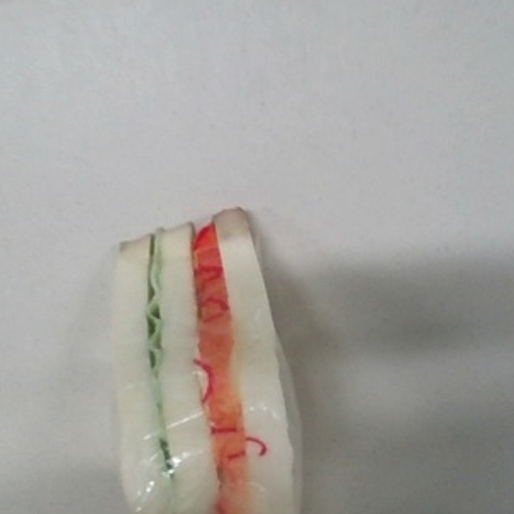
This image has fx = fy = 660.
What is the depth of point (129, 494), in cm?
17.8
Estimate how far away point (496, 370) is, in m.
0.240
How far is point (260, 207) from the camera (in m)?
0.228
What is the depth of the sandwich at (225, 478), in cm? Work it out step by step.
Real span: about 4.9 cm
Opposite edges: (122, 490), (301, 471)
Span in pixels = sqrt((301 - 122)^2 + (490 - 471)^2) = 180 px
Depth = focal length * real span / span in pixels = 660 * 4.9 / 180 = 18.0 cm
